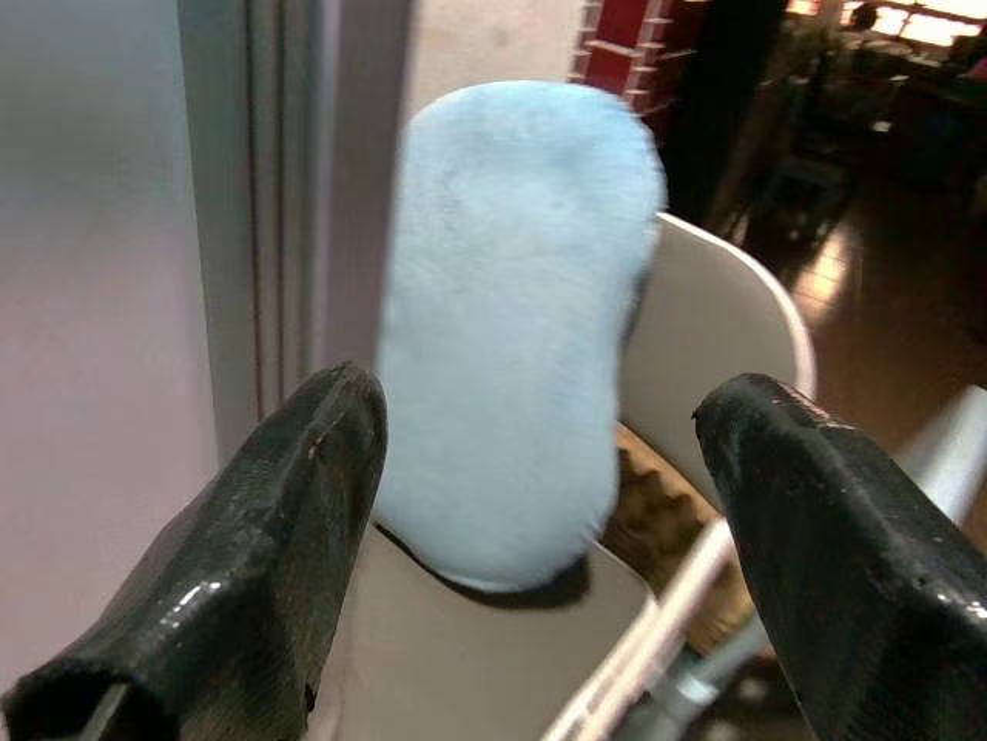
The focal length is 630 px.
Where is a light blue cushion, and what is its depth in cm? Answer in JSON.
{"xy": [515, 309], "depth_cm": 48.6}
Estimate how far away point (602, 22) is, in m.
0.531
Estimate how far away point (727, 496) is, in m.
0.094
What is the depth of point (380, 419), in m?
0.100
